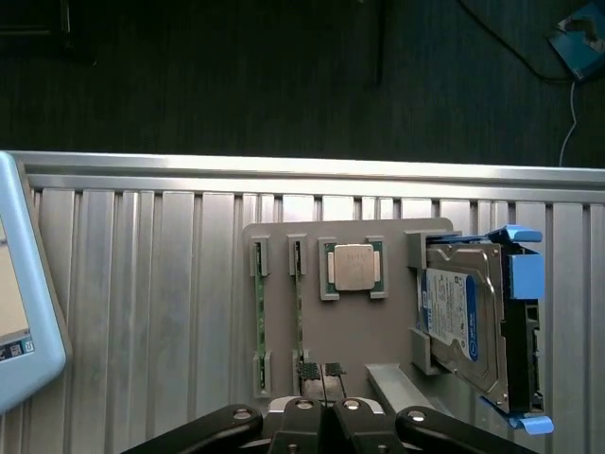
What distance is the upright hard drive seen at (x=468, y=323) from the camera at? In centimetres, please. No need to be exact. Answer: 26 centimetres
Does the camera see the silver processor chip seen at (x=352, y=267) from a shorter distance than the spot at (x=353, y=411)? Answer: no
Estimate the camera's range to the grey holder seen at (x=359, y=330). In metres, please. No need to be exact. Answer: 0.36 metres
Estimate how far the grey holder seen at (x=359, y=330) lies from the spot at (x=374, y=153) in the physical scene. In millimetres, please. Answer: 979 millimetres
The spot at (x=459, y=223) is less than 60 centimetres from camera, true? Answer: yes
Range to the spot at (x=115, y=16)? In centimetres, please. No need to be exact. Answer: 124 centimetres
